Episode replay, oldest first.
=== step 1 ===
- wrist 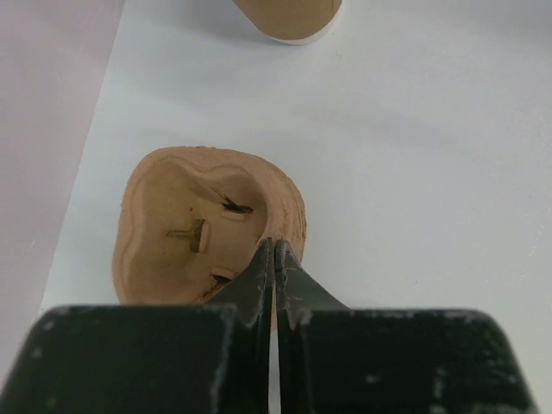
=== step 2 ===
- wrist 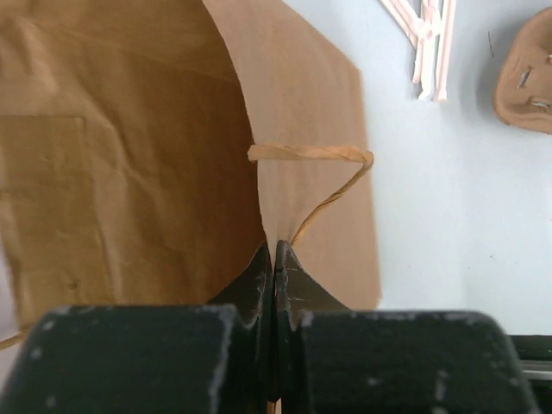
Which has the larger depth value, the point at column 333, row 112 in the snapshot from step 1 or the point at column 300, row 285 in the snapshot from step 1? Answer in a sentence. Comparing the point at column 333, row 112 in the snapshot from step 1 with the point at column 300, row 285 in the snapshot from step 1, the object at greater depth is the point at column 333, row 112 in the snapshot from step 1.
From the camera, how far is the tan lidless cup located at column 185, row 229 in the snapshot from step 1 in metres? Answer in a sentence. The distance from the camera to the tan lidless cup located at column 185, row 229 in the snapshot from step 1 is 0.198 m.
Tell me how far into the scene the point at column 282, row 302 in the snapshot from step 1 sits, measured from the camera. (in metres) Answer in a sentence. The depth of the point at column 282, row 302 in the snapshot from step 1 is 0.084 m.
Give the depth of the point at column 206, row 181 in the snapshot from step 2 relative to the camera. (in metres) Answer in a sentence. The distance from the camera to the point at column 206, row 181 in the snapshot from step 2 is 0.317 m.
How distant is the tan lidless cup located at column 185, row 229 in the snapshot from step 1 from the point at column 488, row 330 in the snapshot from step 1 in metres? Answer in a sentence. In the real scene, the point at column 488, row 330 in the snapshot from step 1 and the tan lidless cup located at column 185, row 229 in the snapshot from step 1 are separated by 0.182 m, point to point.
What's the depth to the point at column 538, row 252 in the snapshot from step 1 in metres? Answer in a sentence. Seen from the camera, the point at column 538, row 252 in the snapshot from step 1 lies at a depth of 0.191 m.
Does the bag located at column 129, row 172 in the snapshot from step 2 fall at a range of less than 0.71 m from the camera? Yep
